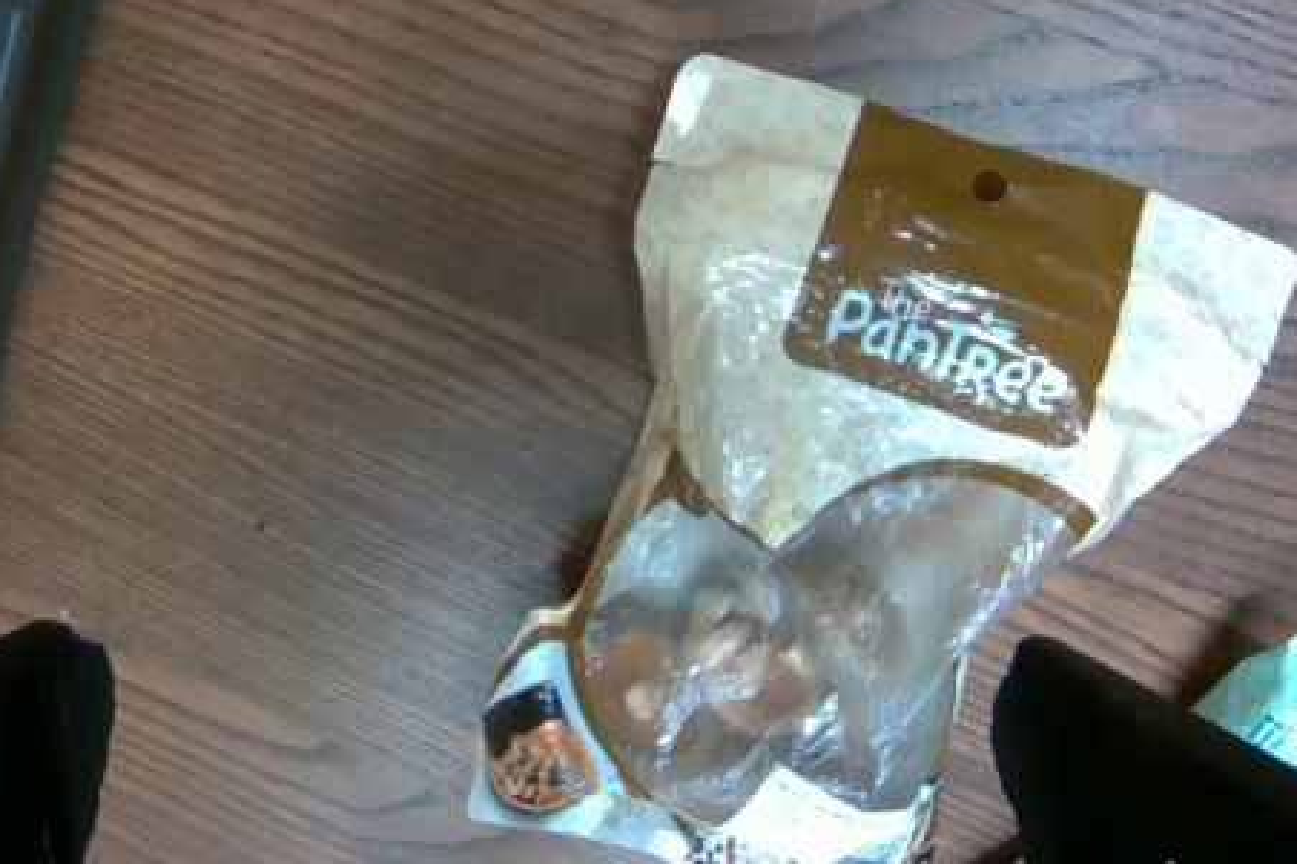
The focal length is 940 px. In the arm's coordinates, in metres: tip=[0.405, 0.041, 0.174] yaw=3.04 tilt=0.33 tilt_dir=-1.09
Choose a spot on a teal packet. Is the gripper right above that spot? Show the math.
Teal packet: at (1281, 701)
Going straight down, the gripper lands at: (651, 374)
Error right in the picture ~ 0.156 m
Error up in the picture ~ -0.072 m
Picture right, in the arm's axes = (cos(yaw), sin(yaw)) = (cos(3.04), sin(3.04)) = (-0.995, 0.101)
Picture up, in the arm's axes = (-sin(yaw), cos(yaw)) = (-0.101, -0.995)
Move = error right * picture right + error up * picture up = 0.156 * (-0.995, 0.101) + (-0.072) * (-0.101, -0.995) = (-0.148, 0.087) m
New position = tip + move = (0.405, 0.041) + (-0.148, 0.087) = (0.257, 0.128) m
Distance to move = sqrt((-0.148)**2 + 0.087**2) = 0.172 m
Lined up (within 0.02 m)? 0.172 >= 0.02, so no
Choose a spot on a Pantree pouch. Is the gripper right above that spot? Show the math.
Pantree pouch: at (962, 331)
Going straight down, the gripper lands at: (651, 374)
Error right in the picture ~ 0.072 m
Error up in the picture ~ 0.018 m
Picture right, in the arm's axes = (cos(yaw), sin(yaw)) = (cos(3.04), sin(3.04)) = (-0.995, 0.101)
Picture up, in the arm's axes = (-sin(yaw), cos(yaw)) = (-0.101, -0.995)
Move = error right * picture right + error up * picture up = 0.072 * (-0.995, 0.101) + 0.018 * (-0.101, -0.995) = (-0.073, -0.011) m
New position = tip + move = (0.405, 0.041) + (-0.073, -0.011) = (0.332, 0.030) m
Distance to move = sqrt((-0.073)**2 + (-0.011)**2) = 0.074 m
Lined up (within 0.02 m)? 0.074 >= 0.02, so no
